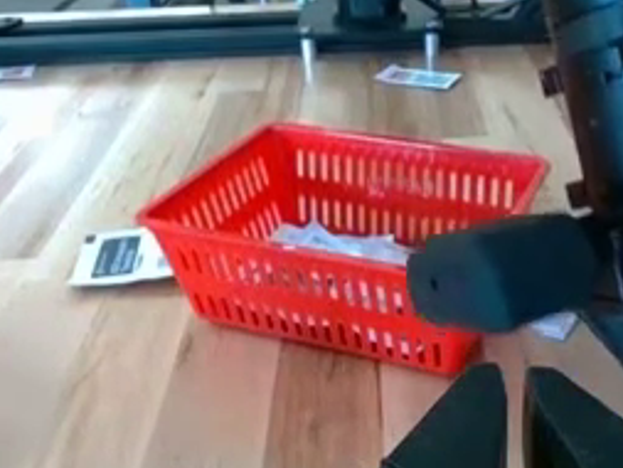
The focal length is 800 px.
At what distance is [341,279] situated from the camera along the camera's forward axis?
32.0cm

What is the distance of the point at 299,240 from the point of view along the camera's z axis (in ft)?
1.389

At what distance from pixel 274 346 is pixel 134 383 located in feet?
0.196

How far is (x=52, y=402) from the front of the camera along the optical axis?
0.343m

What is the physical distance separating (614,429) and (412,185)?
329 millimetres

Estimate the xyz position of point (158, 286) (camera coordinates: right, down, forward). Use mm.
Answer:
(-74, 27, 416)

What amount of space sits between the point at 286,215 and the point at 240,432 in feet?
0.511

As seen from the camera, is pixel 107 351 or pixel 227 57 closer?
pixel 107 351

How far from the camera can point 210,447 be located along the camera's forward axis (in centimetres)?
30.8

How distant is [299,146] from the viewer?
1.409ft

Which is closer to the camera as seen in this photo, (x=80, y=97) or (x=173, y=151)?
(x=173, y=151)

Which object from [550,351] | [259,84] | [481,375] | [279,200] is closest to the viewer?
[481,375]

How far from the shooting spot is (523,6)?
0.709 m

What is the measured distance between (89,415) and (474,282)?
182mm

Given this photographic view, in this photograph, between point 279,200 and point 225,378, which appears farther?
point 279,200

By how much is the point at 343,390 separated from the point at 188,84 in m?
0.420

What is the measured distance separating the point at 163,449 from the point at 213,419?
22mm

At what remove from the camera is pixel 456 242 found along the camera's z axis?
0.226m

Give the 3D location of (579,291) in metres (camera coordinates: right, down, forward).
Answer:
(0.080, 0.017, 0.227)

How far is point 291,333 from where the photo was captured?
356 mm

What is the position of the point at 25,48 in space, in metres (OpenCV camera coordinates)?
(-0.250, -0.166, 0.777)

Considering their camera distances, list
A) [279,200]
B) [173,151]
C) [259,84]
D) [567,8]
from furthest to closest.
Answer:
[259,84] → [173,151] → [279,200] → [567,8]

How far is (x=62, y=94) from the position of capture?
0.693m
